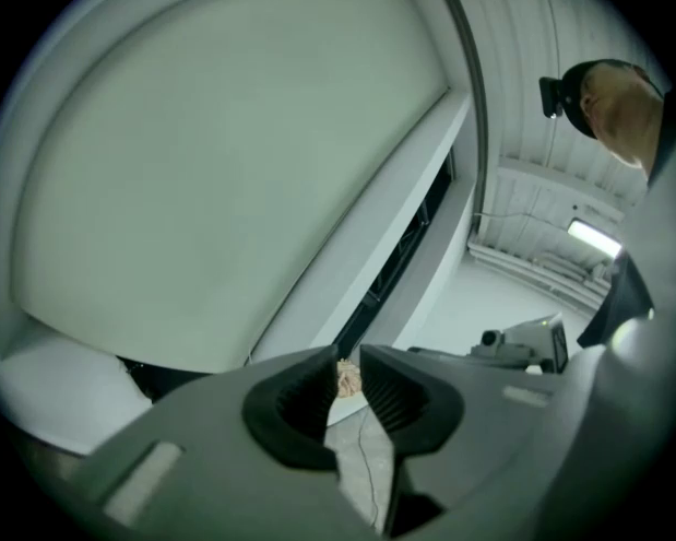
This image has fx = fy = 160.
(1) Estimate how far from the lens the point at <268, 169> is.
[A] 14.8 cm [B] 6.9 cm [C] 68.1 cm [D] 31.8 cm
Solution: [D] 31.8 cm
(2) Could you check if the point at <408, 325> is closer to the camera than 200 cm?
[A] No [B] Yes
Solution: [B] Yes
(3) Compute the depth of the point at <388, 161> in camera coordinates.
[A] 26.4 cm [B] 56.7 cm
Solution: [B] 56.7 cm
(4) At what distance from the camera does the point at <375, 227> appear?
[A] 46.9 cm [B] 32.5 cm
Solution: [A] 46.9 cm
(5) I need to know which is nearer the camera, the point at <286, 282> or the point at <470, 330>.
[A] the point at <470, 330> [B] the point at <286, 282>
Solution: [B] the point at <286, 282>
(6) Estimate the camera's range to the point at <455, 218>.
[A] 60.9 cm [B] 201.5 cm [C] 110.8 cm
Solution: [C] 110.8 cm
